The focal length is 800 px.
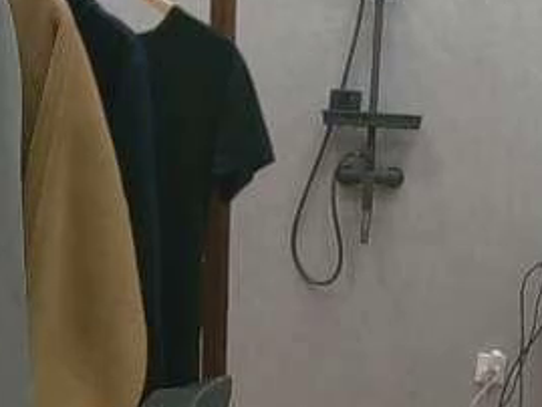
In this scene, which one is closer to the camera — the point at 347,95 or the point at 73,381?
the point at 73,381

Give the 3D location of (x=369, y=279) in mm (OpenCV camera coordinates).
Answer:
(298, 226, 2369)

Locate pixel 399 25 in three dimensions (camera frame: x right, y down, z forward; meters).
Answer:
(0.377, -0.520, 2.292)

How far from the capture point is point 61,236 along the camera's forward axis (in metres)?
0.899

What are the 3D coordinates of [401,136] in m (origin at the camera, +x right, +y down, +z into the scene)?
(0.387, -0.199, 2.317)

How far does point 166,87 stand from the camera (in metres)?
1.261

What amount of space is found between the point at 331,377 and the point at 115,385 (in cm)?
157.7

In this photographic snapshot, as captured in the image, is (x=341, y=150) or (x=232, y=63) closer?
(x=232, y=63)

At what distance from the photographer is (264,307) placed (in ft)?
7.970

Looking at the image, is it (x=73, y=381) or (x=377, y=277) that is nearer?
(x=73, y=381)

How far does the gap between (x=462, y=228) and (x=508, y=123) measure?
337 millimetres

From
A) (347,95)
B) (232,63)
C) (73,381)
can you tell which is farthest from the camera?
(347,95)

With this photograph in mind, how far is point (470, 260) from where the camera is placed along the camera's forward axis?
91.10 inches

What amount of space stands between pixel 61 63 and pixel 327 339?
1.655 meters

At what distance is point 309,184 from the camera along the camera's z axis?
237.5 centimetres

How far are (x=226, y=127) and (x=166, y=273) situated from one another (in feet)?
0.793

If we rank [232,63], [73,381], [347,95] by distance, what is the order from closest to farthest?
[73,381] → [232,63] → [347,95]

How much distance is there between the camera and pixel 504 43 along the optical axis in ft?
7.363

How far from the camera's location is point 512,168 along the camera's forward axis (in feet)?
7.449

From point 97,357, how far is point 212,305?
667 millimetres

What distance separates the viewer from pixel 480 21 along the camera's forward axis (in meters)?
2.251

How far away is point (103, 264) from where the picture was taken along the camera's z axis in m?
0.919

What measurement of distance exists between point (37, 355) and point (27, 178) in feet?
0.624
